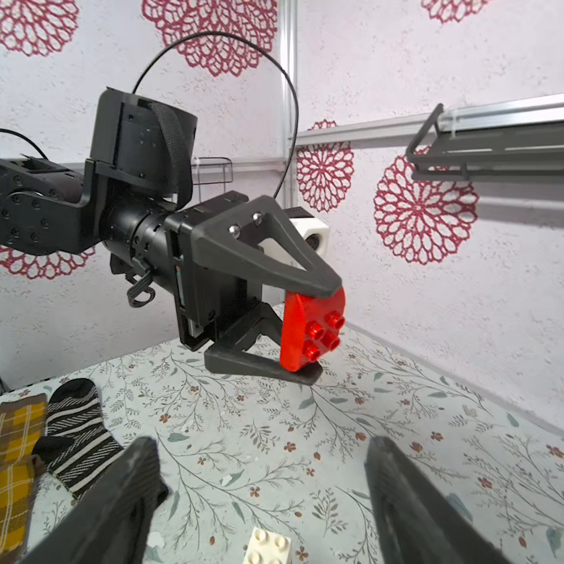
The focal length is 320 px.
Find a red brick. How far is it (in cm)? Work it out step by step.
Location: (312, 332)
Opposite edges: (282, 328), (340, 330)
Size in the image = √((340 − 282)² + (330 − 328)²) = 58 px
Physical size ≈ 3.5 cm
Distance = focal length × physical size ÷ size in the image = 320 × 3.5 ÷ 58 = 19.3 cm
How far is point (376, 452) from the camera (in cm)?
8.9
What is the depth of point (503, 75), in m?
0.467
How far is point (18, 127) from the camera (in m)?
0.572
